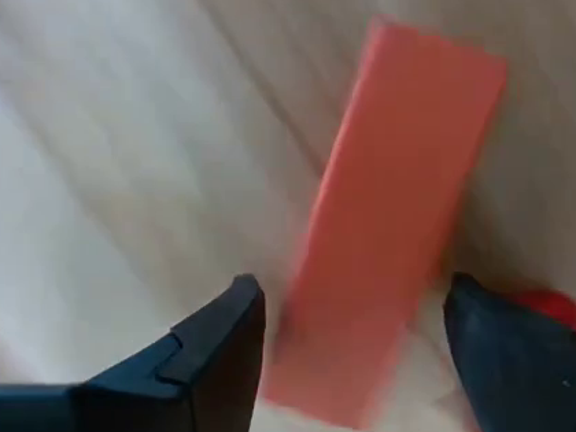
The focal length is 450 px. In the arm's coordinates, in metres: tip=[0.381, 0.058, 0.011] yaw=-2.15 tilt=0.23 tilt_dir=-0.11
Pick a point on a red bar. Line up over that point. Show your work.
Red bar: pixel (391, 217)
Spot straight below the gripper: (354, 298)
Error right in the picture ≈ 0.009 m
Error up in the picture ≈ 0.021 m
Picture right, in the arm's axes = (cos(yaw), sin(yaw)) = (cos(-2.15), sin(-2.15)) = (-0.547, -0.837)
Picture up, in the arm's axes = (-sin(yaw), cos(yaw)) = (0.837, -0.547)
Move = error right · picture right + error up · picture up = 0.009 · (-0.547, -0.837) + 0.021 · (0.837, -0.547) = (0.013, -0.019) m
Goal = tip + move = (0.381, 0.058) + (0.013, -0.019) = (0.394, 0.039) m
Length of the move = √(0.013² + (-0.019)²) = 0.023 m
Already lined up (within 0.02 m)? 0.023 ≥ 0.02, so no
